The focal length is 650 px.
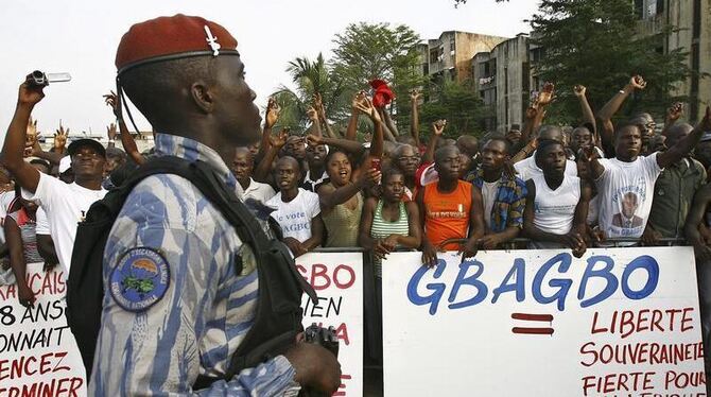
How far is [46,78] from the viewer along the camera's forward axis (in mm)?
2787

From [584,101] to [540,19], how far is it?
17605mm

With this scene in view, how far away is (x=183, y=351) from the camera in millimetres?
1151

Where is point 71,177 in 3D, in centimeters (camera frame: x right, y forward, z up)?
(-250, 570, 18)

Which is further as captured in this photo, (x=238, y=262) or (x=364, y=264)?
(x=364, y=264)

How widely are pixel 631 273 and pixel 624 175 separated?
0.83 meters

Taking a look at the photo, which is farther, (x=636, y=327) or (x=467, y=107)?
(x=467, y=107)

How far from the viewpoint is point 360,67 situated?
39688 mm

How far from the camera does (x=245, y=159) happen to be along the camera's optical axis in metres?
5.45

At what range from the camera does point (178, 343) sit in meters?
1.14

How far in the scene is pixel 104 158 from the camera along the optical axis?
14.7 ft

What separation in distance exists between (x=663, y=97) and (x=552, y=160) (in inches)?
748

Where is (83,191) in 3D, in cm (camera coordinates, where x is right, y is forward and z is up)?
(-179, 425, 5)

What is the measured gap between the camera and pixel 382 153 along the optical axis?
618cm

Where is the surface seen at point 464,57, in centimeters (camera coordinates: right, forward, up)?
(890, 5297, 1150)

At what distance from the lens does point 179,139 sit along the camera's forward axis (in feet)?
4.40

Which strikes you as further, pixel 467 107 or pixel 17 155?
pixel 467 107

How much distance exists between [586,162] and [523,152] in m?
0.93

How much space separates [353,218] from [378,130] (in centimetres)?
104

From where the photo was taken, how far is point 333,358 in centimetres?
145

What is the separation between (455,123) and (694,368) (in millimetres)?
35490

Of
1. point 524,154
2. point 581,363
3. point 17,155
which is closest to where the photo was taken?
point 17,155

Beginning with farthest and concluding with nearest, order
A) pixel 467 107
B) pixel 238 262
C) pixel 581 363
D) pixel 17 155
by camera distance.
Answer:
pixel 467 107 > pixel 581 363 > pixel 17 155 > pixel 238 262
